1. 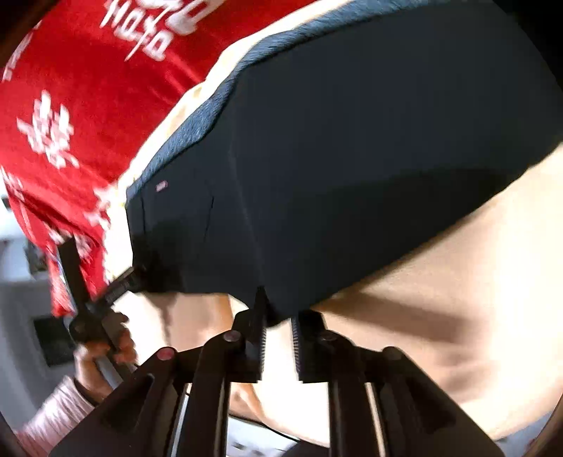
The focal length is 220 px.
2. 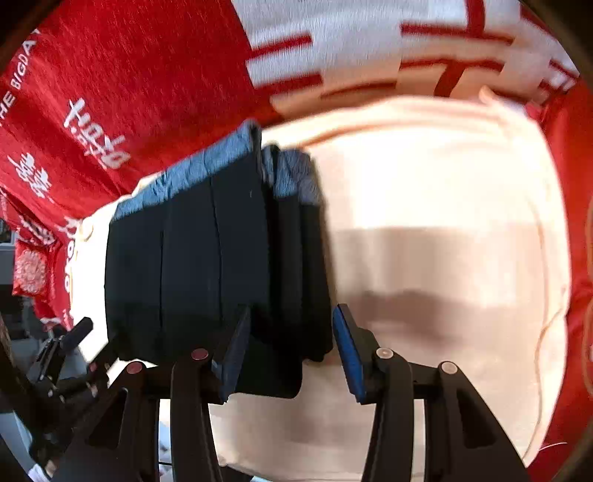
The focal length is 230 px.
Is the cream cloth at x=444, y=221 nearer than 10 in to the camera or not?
yes
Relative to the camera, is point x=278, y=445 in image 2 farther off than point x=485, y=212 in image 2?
yes
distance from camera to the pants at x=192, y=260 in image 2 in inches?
6.3
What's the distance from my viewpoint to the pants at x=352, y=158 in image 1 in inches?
4.5
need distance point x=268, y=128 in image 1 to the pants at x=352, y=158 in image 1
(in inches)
2.7
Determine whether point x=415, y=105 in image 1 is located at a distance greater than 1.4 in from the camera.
yes
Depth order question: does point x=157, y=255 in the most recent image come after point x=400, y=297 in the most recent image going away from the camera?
yes
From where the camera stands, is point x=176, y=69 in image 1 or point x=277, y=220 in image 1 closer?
point x=277, y=220 in image 1
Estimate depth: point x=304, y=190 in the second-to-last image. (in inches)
5.2
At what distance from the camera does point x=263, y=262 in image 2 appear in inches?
5.6
